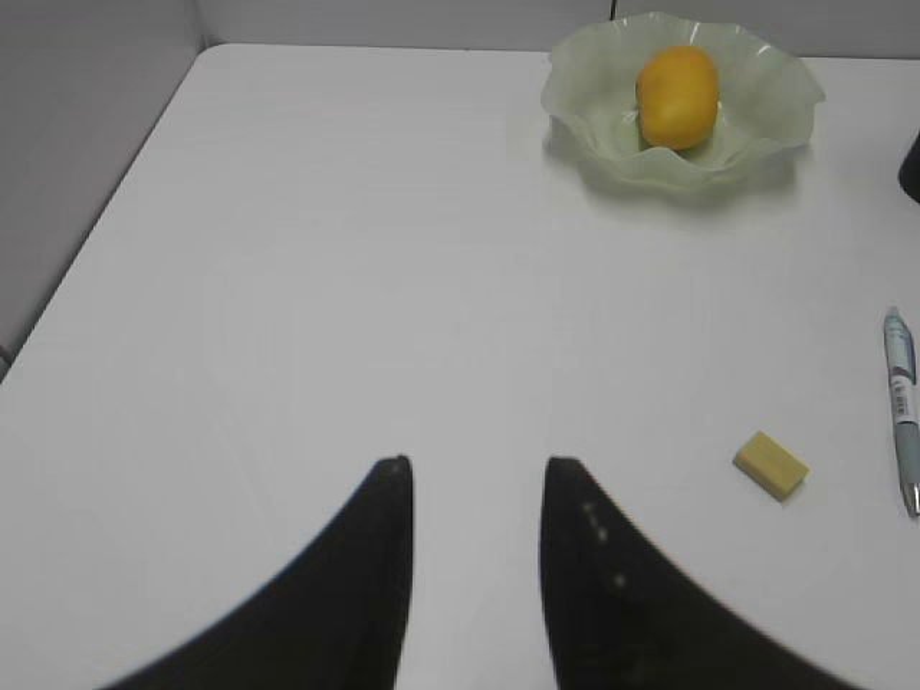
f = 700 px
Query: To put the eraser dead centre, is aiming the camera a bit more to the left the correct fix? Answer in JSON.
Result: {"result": "no"}
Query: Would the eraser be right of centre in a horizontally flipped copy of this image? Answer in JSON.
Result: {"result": "no"}
